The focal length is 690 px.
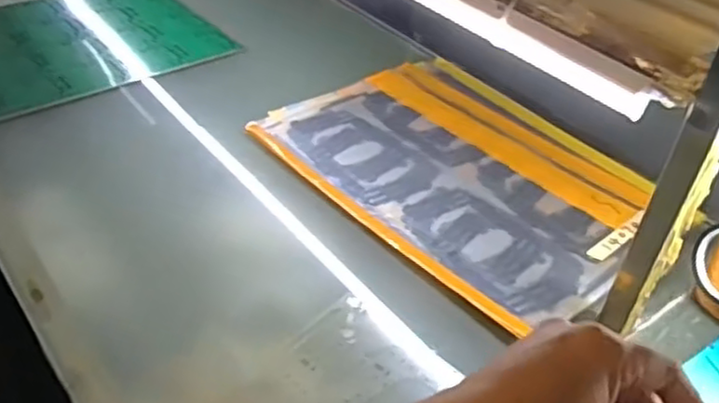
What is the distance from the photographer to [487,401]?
0.296 meters

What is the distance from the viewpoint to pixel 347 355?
27.74 inches

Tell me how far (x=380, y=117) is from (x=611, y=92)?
0.436 m

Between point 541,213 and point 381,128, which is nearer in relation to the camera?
point 541,213

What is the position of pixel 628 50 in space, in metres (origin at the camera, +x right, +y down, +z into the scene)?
(0.241, -0.135, 0.624)

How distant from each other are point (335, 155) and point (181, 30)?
0.447 meters

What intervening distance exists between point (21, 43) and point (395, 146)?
0.622 meters

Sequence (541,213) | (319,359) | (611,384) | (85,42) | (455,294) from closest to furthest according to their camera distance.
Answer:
1. (611,384)
2. (319,359)
3. (455,294)
4. (541,213)
5. (85,42)

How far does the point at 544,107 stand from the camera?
1202 millimetres

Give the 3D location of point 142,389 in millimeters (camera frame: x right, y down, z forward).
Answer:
(-205, 178, 653)

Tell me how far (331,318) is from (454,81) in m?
0.543

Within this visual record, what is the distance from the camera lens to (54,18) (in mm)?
1181

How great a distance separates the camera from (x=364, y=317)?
75.0 centimetres

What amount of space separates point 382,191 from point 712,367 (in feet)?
1.399

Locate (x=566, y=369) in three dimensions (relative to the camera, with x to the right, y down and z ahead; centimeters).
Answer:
(8.8, 7.1, 29.7)

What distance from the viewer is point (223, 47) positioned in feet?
3.901

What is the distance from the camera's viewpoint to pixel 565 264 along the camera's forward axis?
32.74 inches

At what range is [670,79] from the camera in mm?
601

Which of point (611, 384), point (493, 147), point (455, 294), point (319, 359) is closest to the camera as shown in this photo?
point (611, 384)

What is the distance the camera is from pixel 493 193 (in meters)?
0.928

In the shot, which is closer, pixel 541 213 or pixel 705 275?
pixel 705 275

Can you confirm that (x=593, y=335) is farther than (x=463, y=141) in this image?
No

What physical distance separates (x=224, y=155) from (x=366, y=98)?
391 mm
